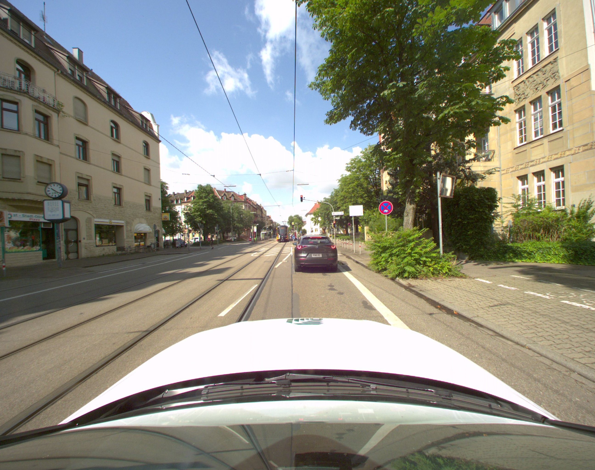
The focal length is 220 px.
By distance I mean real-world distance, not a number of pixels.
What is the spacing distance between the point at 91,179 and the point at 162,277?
19.0 m

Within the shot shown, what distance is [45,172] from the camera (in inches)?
618

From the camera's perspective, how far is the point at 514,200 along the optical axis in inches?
544

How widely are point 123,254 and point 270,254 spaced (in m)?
17.4

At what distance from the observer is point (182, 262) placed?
49.7 feet

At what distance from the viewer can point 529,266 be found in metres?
7.66

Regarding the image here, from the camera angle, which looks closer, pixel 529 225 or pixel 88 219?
pixel 529 225

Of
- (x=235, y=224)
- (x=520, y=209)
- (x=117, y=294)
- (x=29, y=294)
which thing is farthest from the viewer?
(x=235, y=224)

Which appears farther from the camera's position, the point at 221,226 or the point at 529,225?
the point at 221,226

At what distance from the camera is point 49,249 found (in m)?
17.0

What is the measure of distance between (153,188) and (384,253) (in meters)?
32.1

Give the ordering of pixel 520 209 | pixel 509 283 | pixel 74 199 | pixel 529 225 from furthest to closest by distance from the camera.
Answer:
pixel 74 199 > pixel 520 209 > pixel 529 225 > pixel 509 283

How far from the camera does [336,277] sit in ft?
26.2

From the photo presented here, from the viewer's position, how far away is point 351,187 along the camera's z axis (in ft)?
114

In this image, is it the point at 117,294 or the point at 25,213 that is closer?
the point at 117,294

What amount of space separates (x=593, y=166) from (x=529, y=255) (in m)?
5.91

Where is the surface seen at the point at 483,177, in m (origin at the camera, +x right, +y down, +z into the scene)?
(10.83, -3.31, 13.28)

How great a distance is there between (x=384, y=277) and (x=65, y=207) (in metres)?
18.1

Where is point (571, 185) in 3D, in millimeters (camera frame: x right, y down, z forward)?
(13312, -2333, 10978)

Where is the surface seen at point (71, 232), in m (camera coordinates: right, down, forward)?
(-19.44, -0.10, 18.81)

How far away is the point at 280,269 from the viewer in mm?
9754

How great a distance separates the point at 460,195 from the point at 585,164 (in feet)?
21.7

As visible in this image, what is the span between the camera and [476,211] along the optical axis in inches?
364
